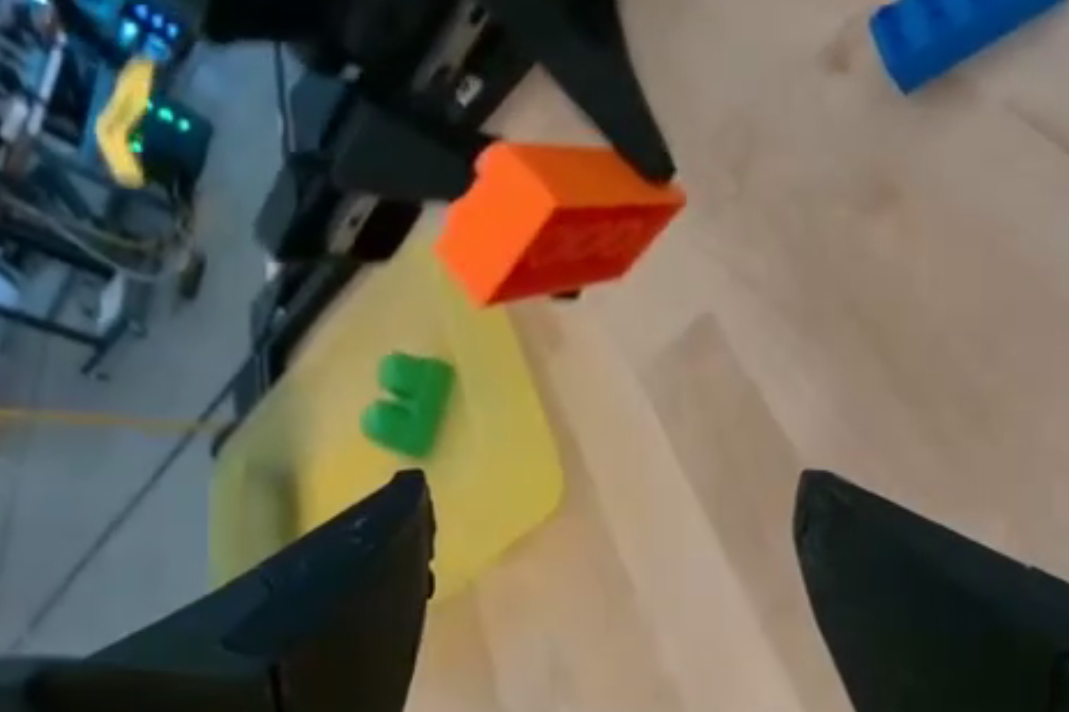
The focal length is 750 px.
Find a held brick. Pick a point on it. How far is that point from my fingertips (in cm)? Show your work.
Where the fingertips would meet: pixel (614, 522), depth: about 11.0 cm
Held brick: pixel (558, 222), depth: about 16.5 cm
Forward = object depth - fingertip depth = 16.5 - 11.0 = 5.5 cm
Right of the fingertips: about -0.7 cm
Down from the fingertips: about -5.6 cm
Straight-line distance = sqrt(forward^2 + right^2 + down^2) = sqrt(5.5^2 + (-0.7)^2 + (-5.6)^2) = 7.9 cm
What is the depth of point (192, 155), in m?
4.630
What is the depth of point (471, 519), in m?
0.395
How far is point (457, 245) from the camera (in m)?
0.177
